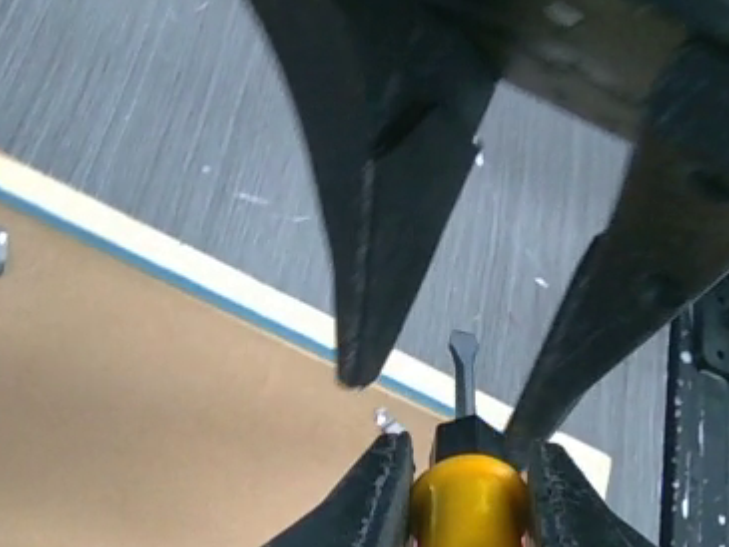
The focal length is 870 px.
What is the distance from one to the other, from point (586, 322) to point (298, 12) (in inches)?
2.70

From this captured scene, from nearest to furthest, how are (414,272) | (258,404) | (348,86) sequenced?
(348,86), (414,272), (258,404)

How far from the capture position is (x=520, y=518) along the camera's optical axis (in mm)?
120

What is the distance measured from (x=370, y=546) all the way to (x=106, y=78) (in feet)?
1.238

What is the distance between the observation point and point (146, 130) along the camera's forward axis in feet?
1.406

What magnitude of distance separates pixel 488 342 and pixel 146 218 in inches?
7.18

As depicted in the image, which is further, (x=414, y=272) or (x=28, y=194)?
(x=28, y=194)

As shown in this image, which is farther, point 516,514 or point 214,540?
point 214,540

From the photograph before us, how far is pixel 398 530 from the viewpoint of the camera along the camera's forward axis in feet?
0.385

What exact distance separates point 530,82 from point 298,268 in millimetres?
269

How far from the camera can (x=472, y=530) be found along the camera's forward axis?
0.113 meters

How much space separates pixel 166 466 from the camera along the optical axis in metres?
0.358

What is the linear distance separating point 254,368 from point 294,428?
0.032 meters

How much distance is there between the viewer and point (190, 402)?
373 millimetres

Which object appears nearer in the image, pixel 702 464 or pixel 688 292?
pixel 688 292

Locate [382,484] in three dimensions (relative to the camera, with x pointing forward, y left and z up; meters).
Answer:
(0.115, -0.003, -0.028)

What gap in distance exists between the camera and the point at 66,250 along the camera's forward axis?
38.0 centimetres

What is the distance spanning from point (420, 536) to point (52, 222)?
300 millimetres

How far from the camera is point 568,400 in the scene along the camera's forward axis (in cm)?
16.3

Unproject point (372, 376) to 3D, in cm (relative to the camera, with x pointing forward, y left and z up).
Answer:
(20.1, -0.2, -2.4)

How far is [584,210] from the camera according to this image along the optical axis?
1.746 ft

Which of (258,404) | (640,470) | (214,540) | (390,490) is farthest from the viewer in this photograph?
(640,470)

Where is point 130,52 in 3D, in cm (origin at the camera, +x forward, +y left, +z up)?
(44.3, 11.0, 10.5)
